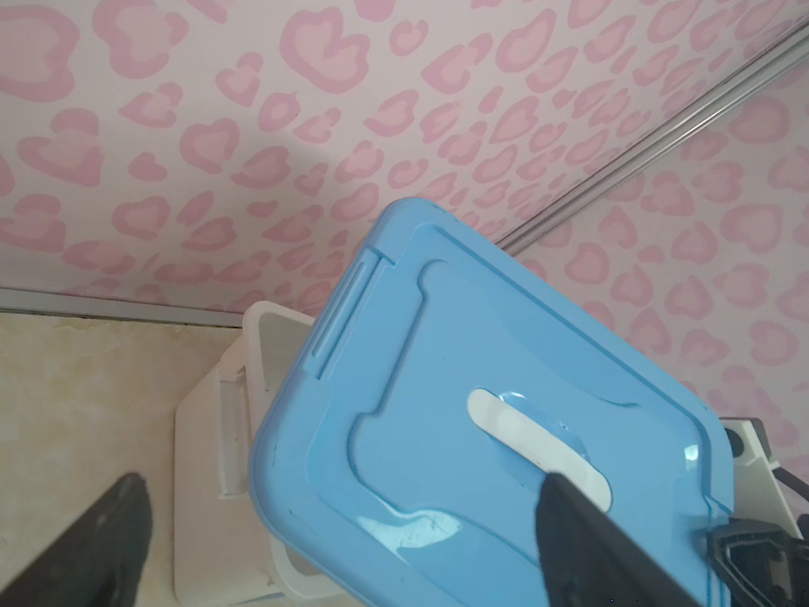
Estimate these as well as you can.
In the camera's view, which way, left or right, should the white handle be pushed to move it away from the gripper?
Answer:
Right
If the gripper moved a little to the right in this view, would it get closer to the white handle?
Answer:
Yes
